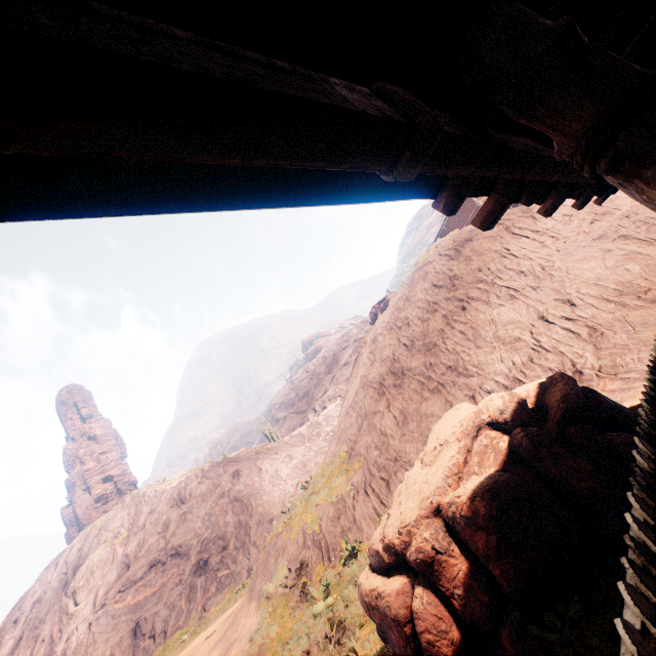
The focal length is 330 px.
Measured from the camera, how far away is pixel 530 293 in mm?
11547

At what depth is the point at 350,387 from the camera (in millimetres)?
22281

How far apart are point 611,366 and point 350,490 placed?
9270 mm

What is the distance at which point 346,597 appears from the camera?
7.45 meters

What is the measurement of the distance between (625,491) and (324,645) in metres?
5.79

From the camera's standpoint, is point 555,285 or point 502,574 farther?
point 555,285

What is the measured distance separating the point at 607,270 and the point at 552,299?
1688 millimetres

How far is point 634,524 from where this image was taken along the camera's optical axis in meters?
2.58

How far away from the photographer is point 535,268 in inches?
469

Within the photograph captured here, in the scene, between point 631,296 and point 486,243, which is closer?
point 631,296

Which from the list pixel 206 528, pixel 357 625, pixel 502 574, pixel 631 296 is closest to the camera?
pixel 502 574

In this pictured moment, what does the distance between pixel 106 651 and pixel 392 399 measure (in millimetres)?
25600

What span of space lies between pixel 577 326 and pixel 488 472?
7721 mm

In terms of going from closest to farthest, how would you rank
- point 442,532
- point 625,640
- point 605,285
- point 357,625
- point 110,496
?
point 625,640 → point 442,532 → point 357,625 → point 605,285 → point 110,496

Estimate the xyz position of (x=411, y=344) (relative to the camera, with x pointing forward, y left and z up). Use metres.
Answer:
(15.37, -3.91, -0.79)

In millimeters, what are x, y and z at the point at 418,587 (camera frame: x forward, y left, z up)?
(4059, -1122, -3215)

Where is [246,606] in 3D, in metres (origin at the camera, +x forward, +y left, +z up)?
(13.38, 3.32, -11.35)

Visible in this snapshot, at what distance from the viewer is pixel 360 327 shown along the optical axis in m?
60.4

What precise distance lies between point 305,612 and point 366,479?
4501 millimetres

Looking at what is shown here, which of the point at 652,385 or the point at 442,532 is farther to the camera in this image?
the point at 652,385

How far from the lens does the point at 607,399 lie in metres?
5.66

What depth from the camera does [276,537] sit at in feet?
47.6

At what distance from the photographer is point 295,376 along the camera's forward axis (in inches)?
2579
